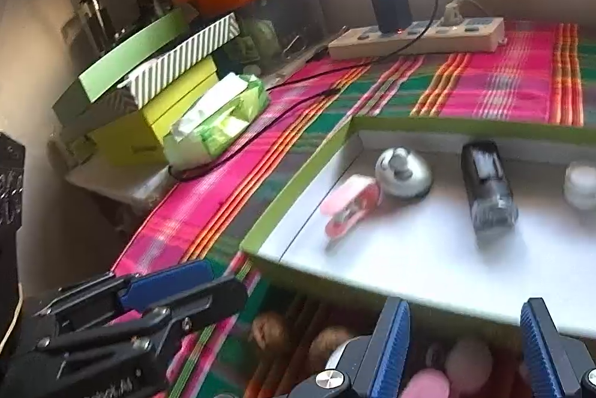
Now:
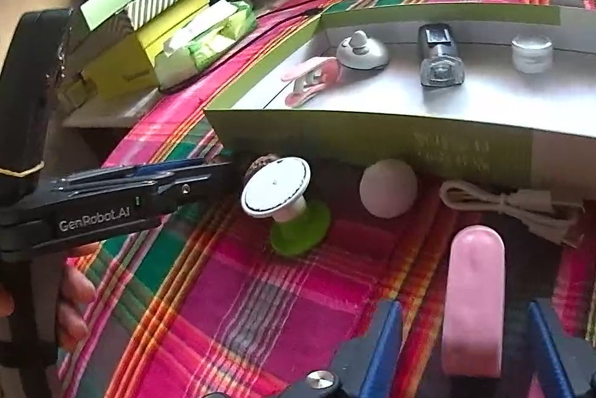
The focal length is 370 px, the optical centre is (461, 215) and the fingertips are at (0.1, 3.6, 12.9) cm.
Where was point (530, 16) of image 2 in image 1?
[581, 137]
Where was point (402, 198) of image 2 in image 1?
[478, 373]
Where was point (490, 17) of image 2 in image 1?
[539, 136]
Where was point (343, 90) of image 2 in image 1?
[387, 221]
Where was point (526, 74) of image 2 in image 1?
[580, 211]
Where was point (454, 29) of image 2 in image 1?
[501, 149]
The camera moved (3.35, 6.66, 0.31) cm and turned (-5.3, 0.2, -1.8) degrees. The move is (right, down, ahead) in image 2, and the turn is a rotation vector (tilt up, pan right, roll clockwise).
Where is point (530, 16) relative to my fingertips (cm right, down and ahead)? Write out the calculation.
In image 1: (581, 137)
Lens distortion: too large to triangulate
Depth by eye ~ 23.0 cm
Right of the camera ~ 4.8 cm
Down from the camera ~ -13.9 cm
Offset = (right, down, depth) - fingertips = (4.8, -13.9, 23.0) - (0.1, 3.6, 12.9) = (4.7, -17.5, 10.1) cm
Would the fingertips close on that exact spot? no
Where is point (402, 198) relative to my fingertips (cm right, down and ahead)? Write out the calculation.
In image 1: (478, 373)
Lens distortion: too large to triangulate
Depth by eye ~ 15.6 cm
Right of the camera = (x - centre x) * depth / focal length = (402 - 461) * 15.6 / 370 = -2.5 cm
Down from the camera = (y - centre y) * depth / focal length = (198 - 215) * 15.6 / 370 = -0.7 cm
Offset = (right, down, depth) - fingertips = (-2.5, -0.7, 15.6) - (0.1, 3.6, 12.9) = (-2.6, -4.3, 2.7) cm
Would the fingertips close on that exact spot? no
